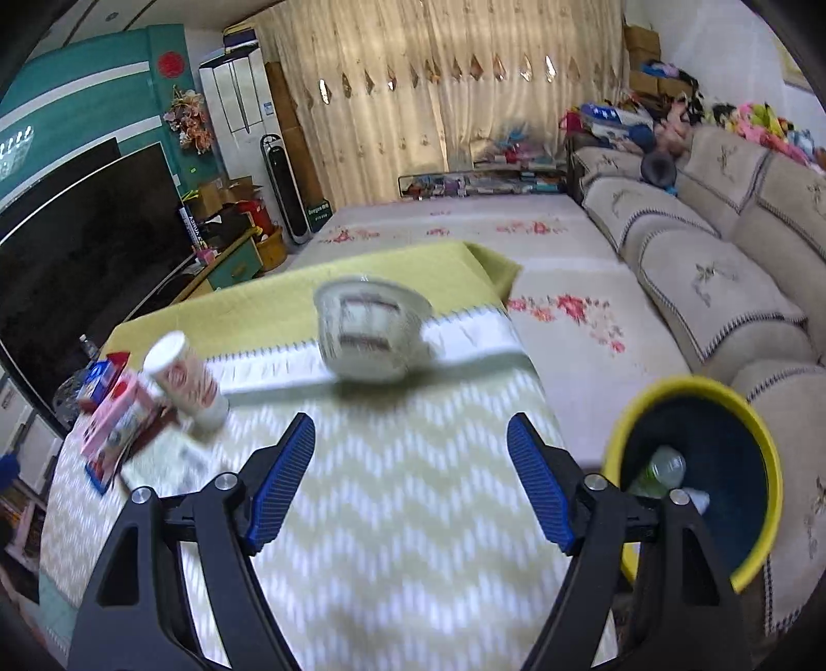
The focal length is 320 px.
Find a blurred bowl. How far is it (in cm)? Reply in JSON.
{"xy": [372, 331], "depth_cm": 20.1}
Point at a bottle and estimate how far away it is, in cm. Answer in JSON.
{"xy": [666, 467], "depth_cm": 24.9}
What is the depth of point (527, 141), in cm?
204.2
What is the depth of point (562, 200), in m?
1.82
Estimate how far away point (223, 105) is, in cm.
154.8
